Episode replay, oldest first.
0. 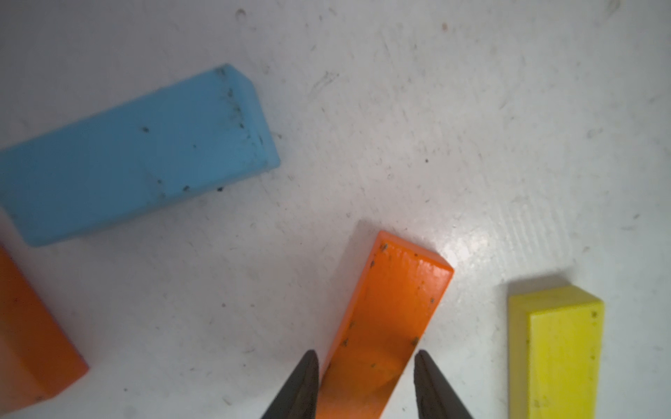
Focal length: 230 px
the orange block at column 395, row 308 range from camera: 3.4 inches.
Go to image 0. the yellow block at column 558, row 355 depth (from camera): 3.6 inches.
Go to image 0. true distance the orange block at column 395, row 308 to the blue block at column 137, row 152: 3.9 inches.
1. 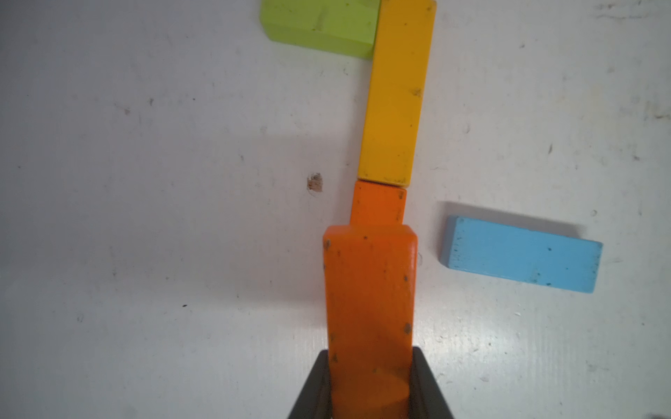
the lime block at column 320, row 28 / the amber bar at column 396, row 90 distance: 2.0 inches.
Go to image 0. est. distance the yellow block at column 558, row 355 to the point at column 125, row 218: 6.5 inches.
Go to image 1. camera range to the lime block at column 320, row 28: 4.8 inches.
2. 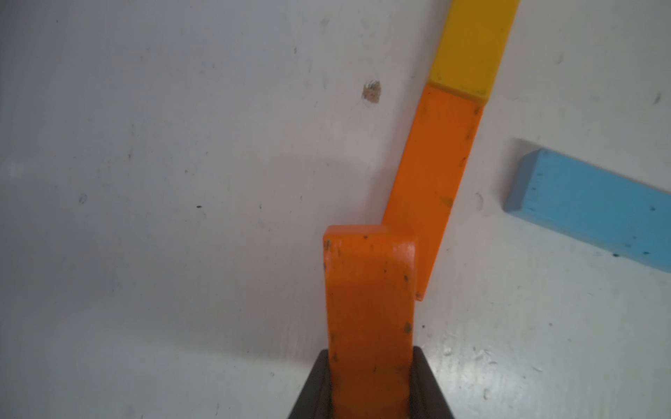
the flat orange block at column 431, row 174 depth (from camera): 4.2 inches.
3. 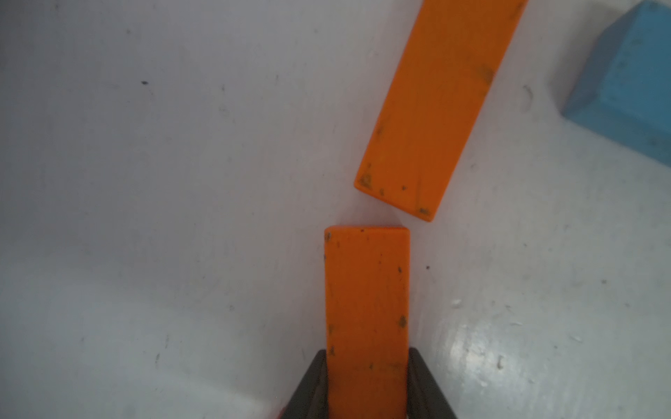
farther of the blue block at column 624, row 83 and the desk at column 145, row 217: The desk.
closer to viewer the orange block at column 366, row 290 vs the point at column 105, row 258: The orange block at column 366, row 290.
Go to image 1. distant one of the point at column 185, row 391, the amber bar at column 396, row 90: The point at column 185, row 391.
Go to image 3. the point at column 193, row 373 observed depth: 4.0 inches.
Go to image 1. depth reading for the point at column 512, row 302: 5.7 inches.
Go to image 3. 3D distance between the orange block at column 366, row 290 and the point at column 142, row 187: 3.9 inches.
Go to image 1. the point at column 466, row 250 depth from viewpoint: 5.1 inches.
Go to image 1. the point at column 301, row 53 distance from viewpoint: 5.3 inches.
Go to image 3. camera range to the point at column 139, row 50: 3.5 inches.
